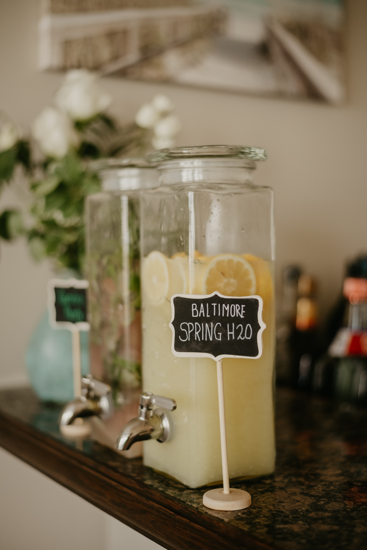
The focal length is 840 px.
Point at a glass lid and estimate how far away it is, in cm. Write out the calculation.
Position in the image: (207, 153)
Opposite edges: (147, 156), (265, 151)
Span in the image = √((265 − 147)² + (156 − 151)²) = 118 px
Real span ≈ 10.6 cm
Depth = focal length × real span / span in the image = 840 × 10.6 / 118 = 75.5 cm
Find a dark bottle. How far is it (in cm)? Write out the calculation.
Position in the image: (286, 325)
Opposite edges: (281, 383), (291, 266)
Span in the image = √((291 − 281)² + (383 − 266)²) = 117 px
Real span ≈ 19.0 cm
Depth = focal length × real span / span in the image = 840 × 19.0 / 117 = 136.4 cm
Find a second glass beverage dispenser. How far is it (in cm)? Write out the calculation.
Position in the image: (207, 261)
Opposite edges: (204, 148), (212, 481)
Span in the image = √((212 − 204)² + (481 − 148)²) = 333 px
Real span ≈ 30.0 cm
Depth = focal length × real span / span in the image = 840 × 30.0 / 333 = 75.7 cm
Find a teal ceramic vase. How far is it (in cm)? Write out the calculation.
Position in the image: (54, 362)
Opposite edges: (47, 311), (54, 401)
Span in the image = √((54 − 47)² + (401 − 311)²) = 90 px
Real span ≈ 11.3 cm
Depth = focal length × real span / span in the image = 840 × 11.3 / 90 = 105.5 cm
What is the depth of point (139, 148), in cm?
115.5
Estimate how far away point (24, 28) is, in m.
1.138
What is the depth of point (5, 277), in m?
1.152
